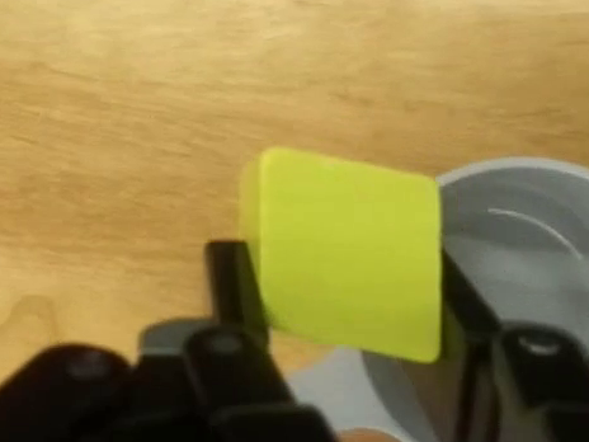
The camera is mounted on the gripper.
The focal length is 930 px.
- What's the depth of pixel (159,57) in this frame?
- 0.315 m
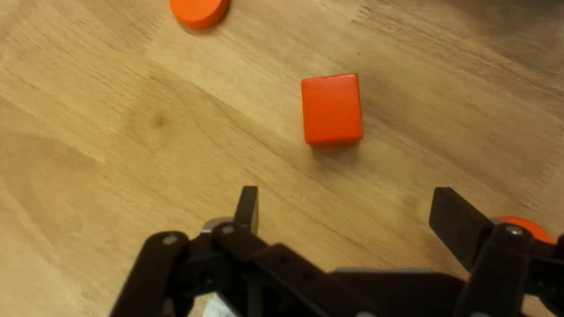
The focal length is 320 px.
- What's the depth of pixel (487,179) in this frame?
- 0.172 m
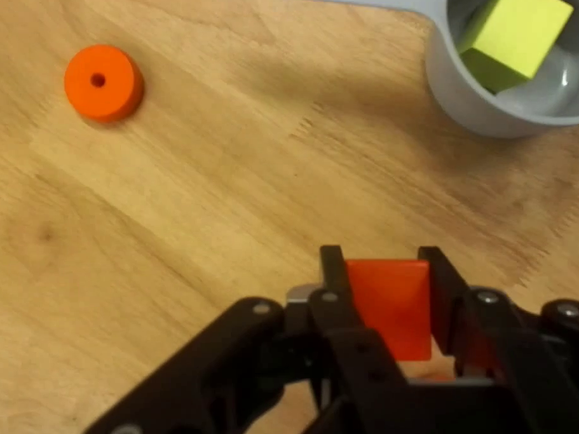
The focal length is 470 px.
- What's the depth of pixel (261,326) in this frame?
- 0.111 m
